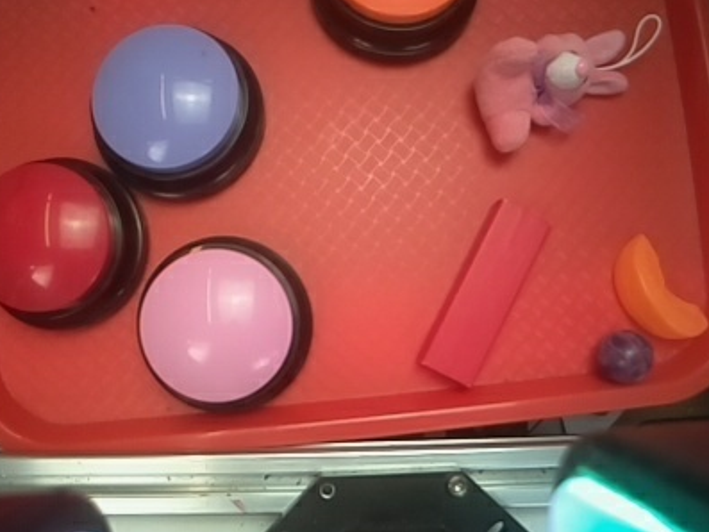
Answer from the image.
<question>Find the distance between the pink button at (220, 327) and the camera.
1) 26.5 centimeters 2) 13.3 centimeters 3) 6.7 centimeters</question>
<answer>1</answer>
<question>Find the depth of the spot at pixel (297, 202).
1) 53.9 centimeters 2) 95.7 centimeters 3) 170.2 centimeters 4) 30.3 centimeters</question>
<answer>4</answer>
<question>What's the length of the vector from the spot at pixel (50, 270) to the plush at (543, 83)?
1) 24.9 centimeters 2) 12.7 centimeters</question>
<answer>1</answer>
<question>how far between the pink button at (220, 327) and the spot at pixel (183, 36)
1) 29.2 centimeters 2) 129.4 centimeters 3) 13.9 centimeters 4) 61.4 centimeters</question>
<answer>3</answer>
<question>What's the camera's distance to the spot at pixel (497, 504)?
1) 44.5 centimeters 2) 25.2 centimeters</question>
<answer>2</answer>
